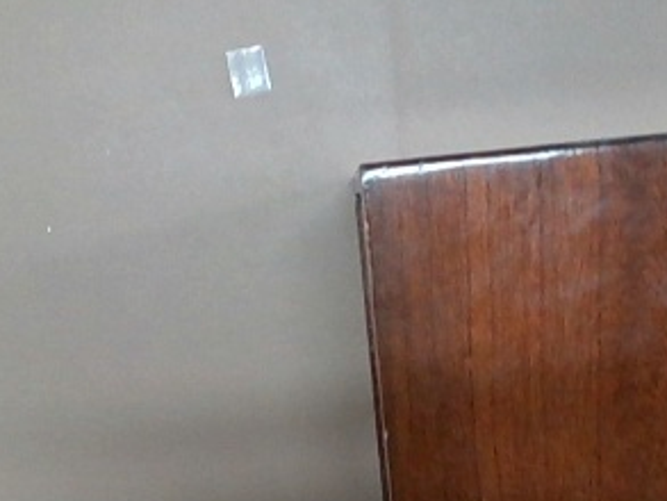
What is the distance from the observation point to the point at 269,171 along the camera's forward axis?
1.866 ft

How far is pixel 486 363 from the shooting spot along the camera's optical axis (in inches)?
14.43

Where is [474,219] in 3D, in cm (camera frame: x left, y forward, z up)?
(-5.7, 36.4, 1.2)

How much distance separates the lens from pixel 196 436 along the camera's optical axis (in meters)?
0.576

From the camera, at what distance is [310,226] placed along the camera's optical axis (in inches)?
22.46

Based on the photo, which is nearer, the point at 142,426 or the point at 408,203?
the point at 408,203

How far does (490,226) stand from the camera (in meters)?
0.364

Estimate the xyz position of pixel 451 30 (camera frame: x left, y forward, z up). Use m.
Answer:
(-0.074, 0.566, 0.138)

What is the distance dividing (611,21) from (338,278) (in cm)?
23.5

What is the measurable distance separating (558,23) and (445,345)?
0.287 meters

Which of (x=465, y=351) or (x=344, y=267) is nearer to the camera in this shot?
(x=465, y=351)

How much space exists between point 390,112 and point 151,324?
0.677 ft

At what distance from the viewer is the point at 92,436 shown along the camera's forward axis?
22.66 inches

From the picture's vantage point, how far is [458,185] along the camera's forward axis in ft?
1.192

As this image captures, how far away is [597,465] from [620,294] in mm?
72

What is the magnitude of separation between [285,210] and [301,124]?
0.184ft

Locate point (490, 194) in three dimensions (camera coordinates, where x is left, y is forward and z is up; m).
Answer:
(-0.063, 0.364, 0.022)

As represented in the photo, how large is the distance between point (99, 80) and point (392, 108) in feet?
0.622

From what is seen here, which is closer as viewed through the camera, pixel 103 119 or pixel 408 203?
pixel 408 203

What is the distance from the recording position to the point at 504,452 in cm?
36.9

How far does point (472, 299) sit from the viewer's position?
36.5 centimetres
